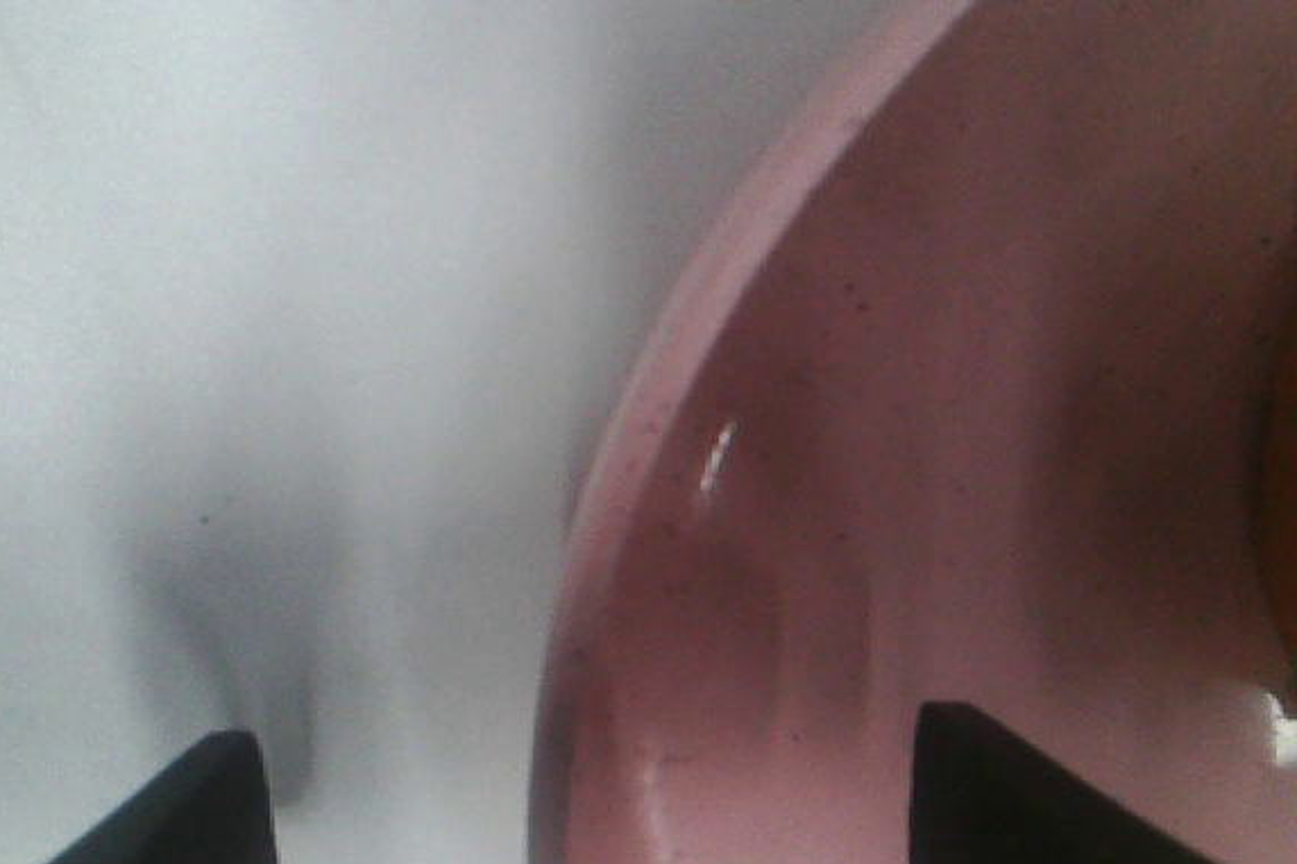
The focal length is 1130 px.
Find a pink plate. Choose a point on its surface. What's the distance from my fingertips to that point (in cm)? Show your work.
Where the fingertips would meet: at (573, 798), depth ~ 12.0 cm
Pink plate: at (910, 454), depth ~ 12.4 cm
Forward = object depth - fingertip depth = 12.4 - 12.0 = 0.4 cm
Right of the fingertips ~ 3.7 cm
Down from the fingertips ~ -3.7 cm
Straight-line distance = sqrt(forward**2 + right**2 + down**2) = sqrt(0.4**2 + 3.7**2 + (-3.7)**2) = 5.2 cm
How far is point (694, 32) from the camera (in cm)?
11.4
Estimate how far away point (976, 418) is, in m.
0.12
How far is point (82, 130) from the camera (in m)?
0.11
